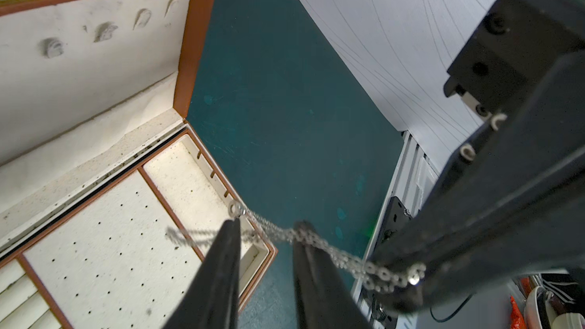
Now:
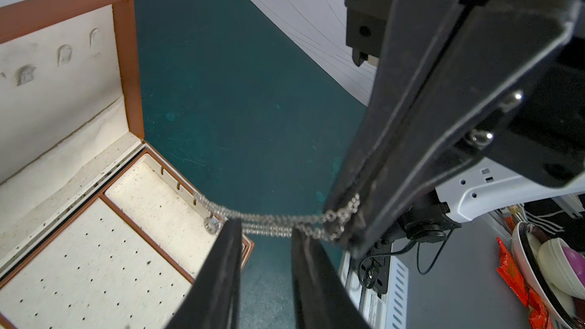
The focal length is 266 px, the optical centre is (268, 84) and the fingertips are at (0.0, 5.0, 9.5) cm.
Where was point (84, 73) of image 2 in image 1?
[153, 42]
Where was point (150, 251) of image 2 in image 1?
[178, 236]
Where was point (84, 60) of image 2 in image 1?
[156, 28]
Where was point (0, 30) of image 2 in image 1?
out of view
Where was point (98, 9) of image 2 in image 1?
out of view
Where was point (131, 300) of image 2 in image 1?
[155, 284]
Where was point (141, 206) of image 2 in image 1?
[173, 187]
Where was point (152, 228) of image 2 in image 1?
[181, 211]
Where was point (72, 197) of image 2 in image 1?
[112, 164]
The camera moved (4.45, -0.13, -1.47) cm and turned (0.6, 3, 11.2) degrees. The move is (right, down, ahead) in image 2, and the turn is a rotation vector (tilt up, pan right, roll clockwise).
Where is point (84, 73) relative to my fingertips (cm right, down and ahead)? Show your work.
In image 1: (153, 42)
Lens distortion: small
Without the rotation = (153, 42) rotated by (-0.6, -3, -11.2) degrees = (130, 69)
Shift in x = 130 - 84 = 46 px
Pixels from centre = 130 - 268 = -138 px
Depth = (focal length * move right - pixels from centre * move ahead) / shift = (266 * 4.45 - (-138) * (-1.47)) / 46 = (1183.7 - 202.86) / 46 = 980.84 / 46 = 21.3 cm
Right of the camera = (x - centre x) * depth / focal length = (84 - 268) * 21.3 / 266 = -14.7 cm
Down from the camera = (y - centre y) * depth / focal length = (73 - 84) * 21.3 / 266 = -0.9 cm
From the fingertips = (right, down, depth) - fingertips = (-14.7, -0.9, 21.3) - (0.0, 5.0, 9.5) = (-14.7, -5.9, 11.8) cm
Between the fingers? no
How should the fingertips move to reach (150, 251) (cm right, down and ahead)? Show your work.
In image 1: (178, 236)
Lens distortion: small
Without the rotation = (178, 236) rotated by (-0.6, -3, -11.2) degrees = (194, 259)
Shift in x = 194 - 150 = 44 px
Pixels from centre = 194 - 268 = -74 px
Depth = (focal length * move right - pixels from centre * move ahead) / shift = (266 * 4.45 - (-74) * (-1.47)) / 44 = (1183.7 - 108.78) / 44 = 1074.92 / 44 = 24.4 cm
Right of the camera: about -10.9 cm
Down from the camera: about 14.4 cm
From the fingertips = (right, down, depth) - fingertips = (-10.9, 14.4, 24.4) - (0.0, 5.0, 9.5) = (-10.9, 9.4, 14.9) cm
Between the fingers? no
